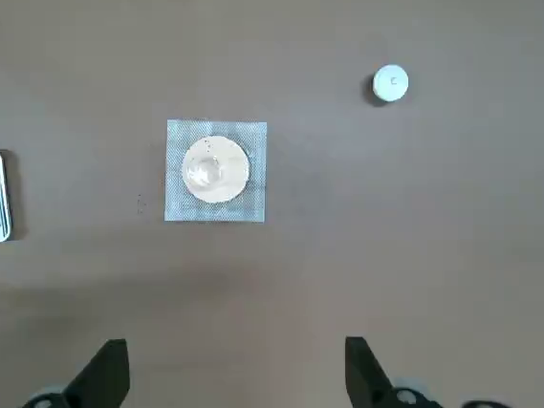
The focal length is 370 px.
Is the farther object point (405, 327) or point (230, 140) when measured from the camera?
point (405, 327)

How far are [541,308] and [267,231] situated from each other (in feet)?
1.54

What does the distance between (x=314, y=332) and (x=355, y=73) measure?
16.65 inches

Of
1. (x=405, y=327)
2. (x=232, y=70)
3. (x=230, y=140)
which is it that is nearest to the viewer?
(x=230, y=140)

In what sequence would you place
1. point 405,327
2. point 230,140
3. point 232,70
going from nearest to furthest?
point 230,140
point 232,70
point 405,327

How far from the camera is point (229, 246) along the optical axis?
1.962 feet

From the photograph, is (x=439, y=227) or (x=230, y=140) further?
(x=439, y=227)

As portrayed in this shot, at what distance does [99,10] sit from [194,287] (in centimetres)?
45.9

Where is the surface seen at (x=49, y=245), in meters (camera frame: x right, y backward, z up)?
(-0.365, -0.590, -0.067)

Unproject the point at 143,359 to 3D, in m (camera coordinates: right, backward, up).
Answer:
(-0.216, -0.608, -0.262)

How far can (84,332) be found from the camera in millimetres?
602

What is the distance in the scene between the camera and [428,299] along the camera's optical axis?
61.1 centimetres

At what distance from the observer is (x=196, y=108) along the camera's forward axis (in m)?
0.58

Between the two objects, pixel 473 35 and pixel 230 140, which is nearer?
pixel 230 140

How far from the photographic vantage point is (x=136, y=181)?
586mm

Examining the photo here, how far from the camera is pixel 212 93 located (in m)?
0.58

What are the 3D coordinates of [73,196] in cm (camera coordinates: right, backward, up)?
(-32.1, -58.5, 1.2)

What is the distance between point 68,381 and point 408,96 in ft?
2.40

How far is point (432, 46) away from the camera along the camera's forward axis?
0.58 meters

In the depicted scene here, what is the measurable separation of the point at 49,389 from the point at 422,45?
0.83 meters

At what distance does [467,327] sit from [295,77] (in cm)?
49.5

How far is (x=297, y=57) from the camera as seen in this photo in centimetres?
57.7

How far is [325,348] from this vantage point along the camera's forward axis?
0.61 m
